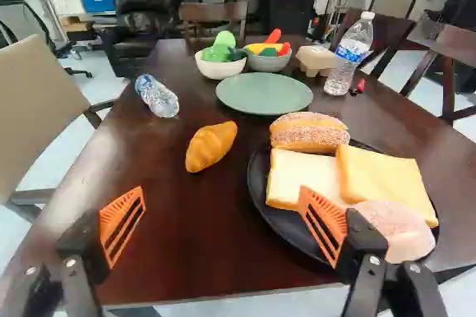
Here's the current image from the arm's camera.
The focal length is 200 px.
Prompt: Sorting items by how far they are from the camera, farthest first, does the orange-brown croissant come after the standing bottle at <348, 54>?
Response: Yes.

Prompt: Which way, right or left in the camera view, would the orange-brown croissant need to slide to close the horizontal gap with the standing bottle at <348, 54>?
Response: Right.

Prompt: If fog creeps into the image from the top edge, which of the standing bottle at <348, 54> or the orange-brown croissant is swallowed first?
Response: The standing bottle.

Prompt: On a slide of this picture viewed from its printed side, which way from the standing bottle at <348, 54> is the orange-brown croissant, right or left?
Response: Left.

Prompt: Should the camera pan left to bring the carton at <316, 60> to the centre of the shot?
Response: No.

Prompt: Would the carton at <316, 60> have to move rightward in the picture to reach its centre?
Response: No.

